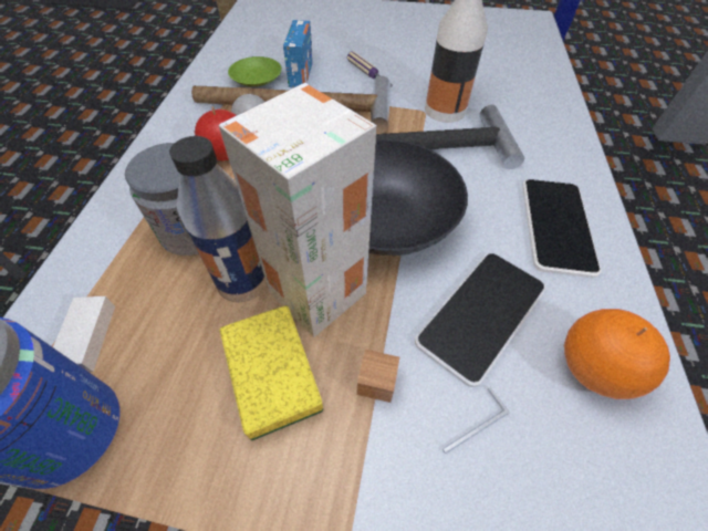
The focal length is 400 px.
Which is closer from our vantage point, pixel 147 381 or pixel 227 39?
pixel 147 381

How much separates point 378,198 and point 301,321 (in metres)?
0.19

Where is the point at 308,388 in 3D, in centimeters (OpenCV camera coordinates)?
(-3.8, 10.2, 32.7)

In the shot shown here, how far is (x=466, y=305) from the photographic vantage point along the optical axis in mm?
396

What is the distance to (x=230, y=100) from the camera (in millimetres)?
594

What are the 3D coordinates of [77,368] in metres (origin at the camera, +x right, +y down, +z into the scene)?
(-0.206, 0.077, 0.295)

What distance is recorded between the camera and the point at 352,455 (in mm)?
322

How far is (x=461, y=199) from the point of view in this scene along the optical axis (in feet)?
1.43

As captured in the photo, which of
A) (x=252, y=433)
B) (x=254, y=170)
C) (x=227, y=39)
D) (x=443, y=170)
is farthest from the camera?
(x=227, y=39)

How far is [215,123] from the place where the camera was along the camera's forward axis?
0.49m

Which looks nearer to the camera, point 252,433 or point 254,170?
point 254,170

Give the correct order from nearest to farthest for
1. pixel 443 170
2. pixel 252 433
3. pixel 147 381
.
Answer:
pixel 252 433
pixel 147 381
pixel 443 170

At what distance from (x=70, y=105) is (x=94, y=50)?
0.50 m

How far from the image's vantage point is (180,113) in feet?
1.96

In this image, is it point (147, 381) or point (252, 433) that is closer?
point (252, 433)

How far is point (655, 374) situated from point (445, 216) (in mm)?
239

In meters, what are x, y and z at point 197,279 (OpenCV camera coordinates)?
(-0.167, 0.015, 0.421)

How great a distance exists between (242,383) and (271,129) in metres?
0.20

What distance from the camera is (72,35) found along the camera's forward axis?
209.6 cm

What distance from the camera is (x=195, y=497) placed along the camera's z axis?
11.94 inches

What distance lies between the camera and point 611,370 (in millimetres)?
309

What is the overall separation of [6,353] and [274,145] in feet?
0.64

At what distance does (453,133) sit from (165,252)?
39.2 cm
